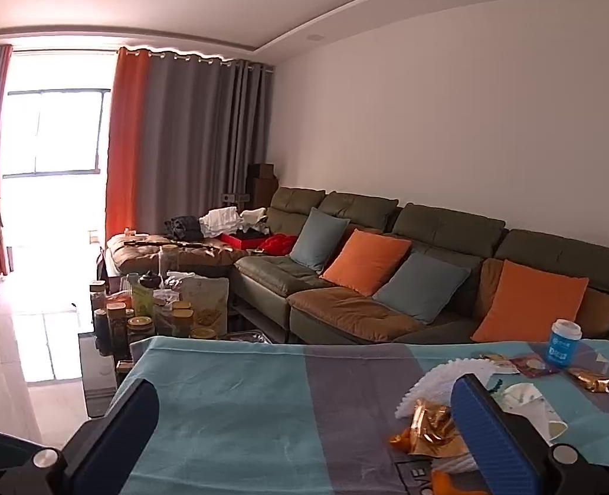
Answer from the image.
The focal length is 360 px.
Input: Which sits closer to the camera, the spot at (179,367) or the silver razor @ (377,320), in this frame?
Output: silver razor not found
